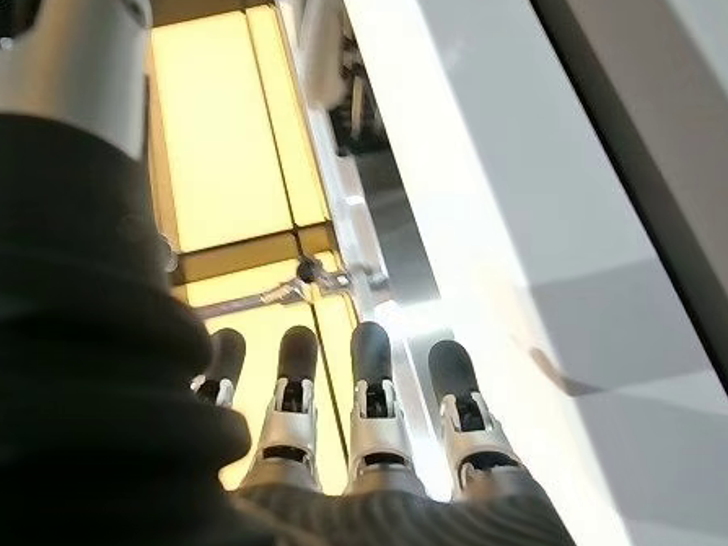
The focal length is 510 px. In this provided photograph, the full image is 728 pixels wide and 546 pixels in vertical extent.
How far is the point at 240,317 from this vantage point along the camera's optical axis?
780 mm

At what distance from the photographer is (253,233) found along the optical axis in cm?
83.4

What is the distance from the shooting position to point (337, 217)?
75.9 cm

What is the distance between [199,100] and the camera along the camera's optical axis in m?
0.922

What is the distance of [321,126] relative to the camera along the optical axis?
783mm

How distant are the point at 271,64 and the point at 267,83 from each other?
0.155 ft

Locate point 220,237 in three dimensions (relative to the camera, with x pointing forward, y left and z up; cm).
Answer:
(83.1, 24.2, 6.0)

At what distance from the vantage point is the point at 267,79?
3.071 ft

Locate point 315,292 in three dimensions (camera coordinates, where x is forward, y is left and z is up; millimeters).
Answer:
(674, 66, -26)

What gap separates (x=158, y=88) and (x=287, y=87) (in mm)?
251

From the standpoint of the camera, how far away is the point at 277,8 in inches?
39.09

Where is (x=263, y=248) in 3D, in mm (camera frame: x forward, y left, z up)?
(823, 167, 41)

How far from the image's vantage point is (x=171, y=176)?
0.865 m

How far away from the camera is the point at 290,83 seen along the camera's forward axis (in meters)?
0.931
